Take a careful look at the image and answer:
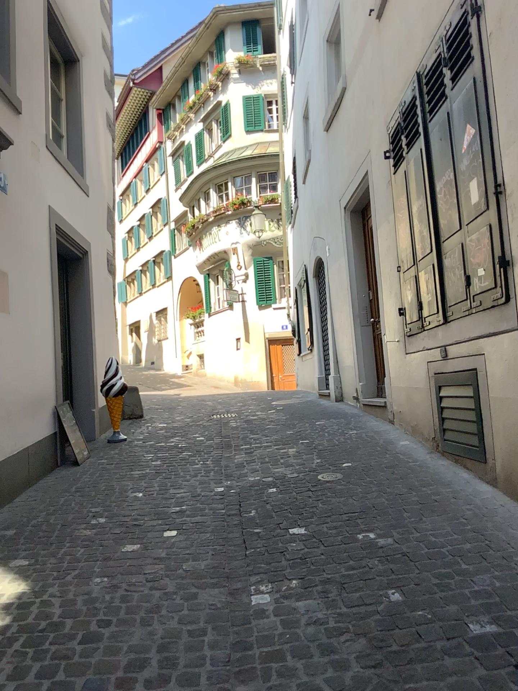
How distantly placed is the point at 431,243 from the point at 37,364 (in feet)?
11.3

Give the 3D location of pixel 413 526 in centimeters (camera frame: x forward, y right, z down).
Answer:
(323, 86, 103)

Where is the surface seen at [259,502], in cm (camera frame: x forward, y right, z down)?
(393, -1, 108)

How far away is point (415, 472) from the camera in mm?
4227

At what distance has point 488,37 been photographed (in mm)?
3248

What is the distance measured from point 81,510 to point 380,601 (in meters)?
2.28

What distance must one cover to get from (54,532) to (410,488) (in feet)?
7.61

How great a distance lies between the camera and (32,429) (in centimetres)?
480

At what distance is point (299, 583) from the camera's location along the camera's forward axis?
2701 mm

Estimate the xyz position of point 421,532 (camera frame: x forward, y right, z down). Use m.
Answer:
(3.15, 0.88, 1.03)

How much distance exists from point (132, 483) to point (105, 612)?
6.69 feet

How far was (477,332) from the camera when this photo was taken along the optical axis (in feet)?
12.3

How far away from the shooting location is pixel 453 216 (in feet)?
13.3

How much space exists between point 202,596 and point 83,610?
52cm

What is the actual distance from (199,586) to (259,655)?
0.66 m

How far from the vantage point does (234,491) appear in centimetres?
421

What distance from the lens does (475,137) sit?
357cm

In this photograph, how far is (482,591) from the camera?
245cm
